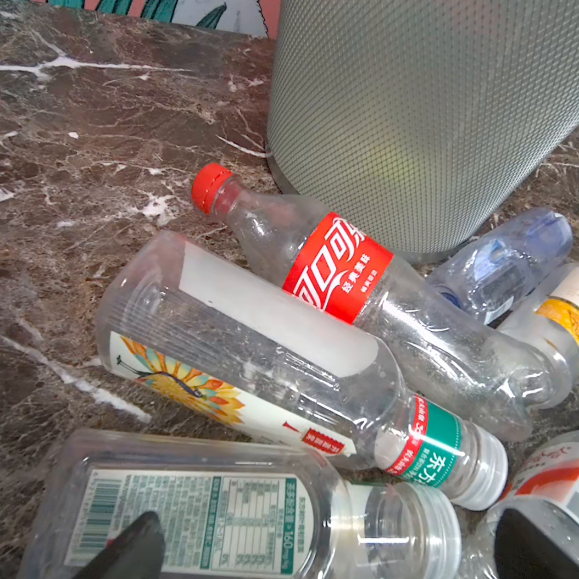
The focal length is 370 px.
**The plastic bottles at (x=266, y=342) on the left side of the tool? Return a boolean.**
True

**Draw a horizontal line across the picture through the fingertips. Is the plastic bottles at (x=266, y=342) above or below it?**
The plastic bottles at (x=266, y=342) appears above the fingertips in the picture.

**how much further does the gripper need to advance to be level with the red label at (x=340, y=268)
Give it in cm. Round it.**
Something like 13 cm.

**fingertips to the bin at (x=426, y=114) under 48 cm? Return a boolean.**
True

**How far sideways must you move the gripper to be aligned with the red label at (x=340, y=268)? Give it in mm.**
10 mm to the right, roughly.

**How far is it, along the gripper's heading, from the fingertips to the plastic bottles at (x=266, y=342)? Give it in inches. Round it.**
About 3 in, forward only.

